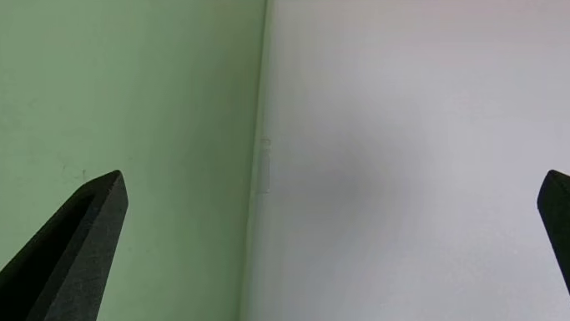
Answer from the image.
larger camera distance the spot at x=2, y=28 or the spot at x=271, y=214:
the spot at x=2, y=28
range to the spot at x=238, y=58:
32.4 centimeters
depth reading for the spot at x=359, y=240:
29.1 centimeters
